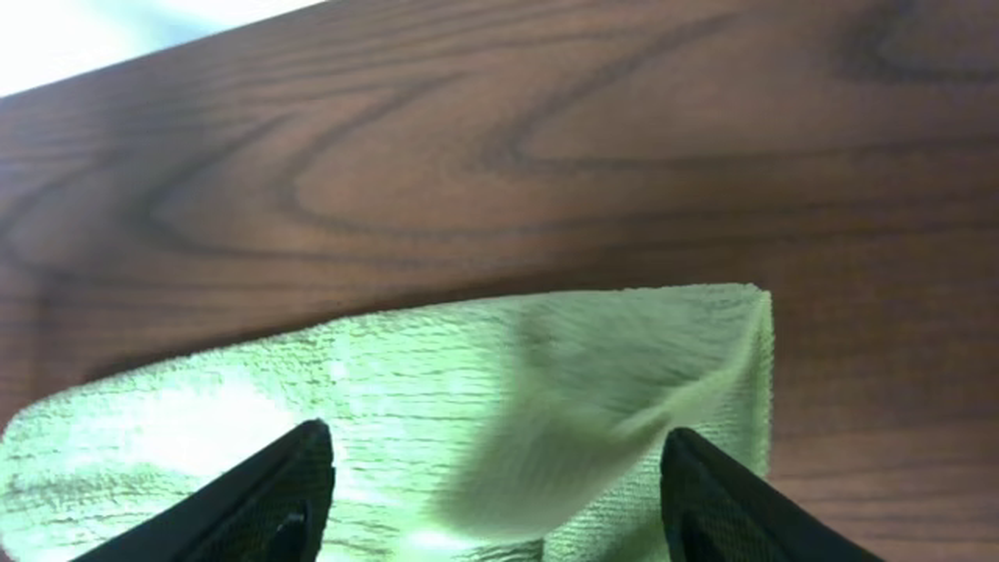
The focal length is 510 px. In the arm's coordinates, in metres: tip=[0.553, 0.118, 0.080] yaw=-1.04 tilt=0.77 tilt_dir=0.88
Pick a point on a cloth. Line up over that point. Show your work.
Cloth: pixel (501, 405)
Spot straight below the gripper: (561, 451)
Offset right in the image ~ -0.017 m
Offset up in the image ~ 0.014 m
Image right, in the arm's axes = (cos(yaw), sin(yaw)) = (cos(-1.04), sin(-1.04)) = (0.506, -0.862)
Image up, in the arm's axes = (-sin(yaw), cos(yaw)) = (0.862, 0.506)
Move = offset right * image right + offset up * image up = -0.017 * (0.506, -0.862) + 0.014 * (0.862, 0.506) = (0.003, 0.022) m
Target = tip + move = (0.553, 0.118) + (0.003, 0.022) = (0.556, 0.140) m
Length of the move = sqrt(0.003**2 + 0.022**2) = 0.022 m
Lined up to begin with (within 0.02 m)? 0.022 >= 0.02, so no
